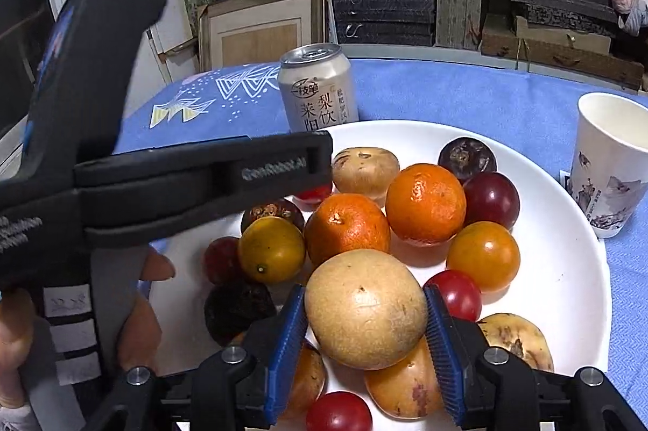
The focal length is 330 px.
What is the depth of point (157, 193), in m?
0.066
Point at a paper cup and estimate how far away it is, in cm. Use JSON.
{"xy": [625, 144], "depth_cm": 13.7}
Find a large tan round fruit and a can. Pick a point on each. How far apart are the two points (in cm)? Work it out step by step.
Large tan round fruit: at (365, 304), depth ≈ 10.1 cm
Can: at (314, 79), depth ≈ 24.5 cm
Gap in the image plane ≈ 13.8 cm
Depth gap = 24.5 - 10.1 = 14.4 cm
Total distance = √(gap in the image plane² + depth gap²) = √(13.8² + 14.4²) = 19.9 cm
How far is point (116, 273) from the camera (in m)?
0.069
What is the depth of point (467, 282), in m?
0.140
